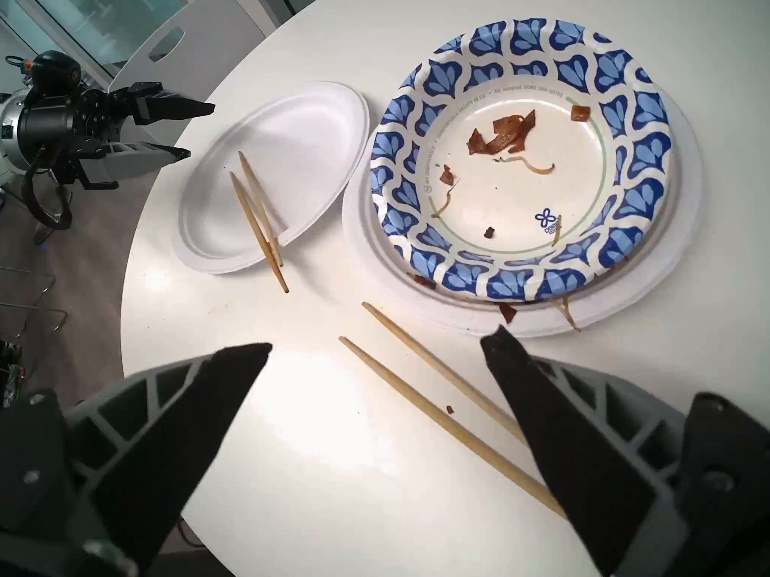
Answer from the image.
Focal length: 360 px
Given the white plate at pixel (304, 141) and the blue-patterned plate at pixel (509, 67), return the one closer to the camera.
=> The blue-patterned plate.
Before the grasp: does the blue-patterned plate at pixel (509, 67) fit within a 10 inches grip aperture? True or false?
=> True.
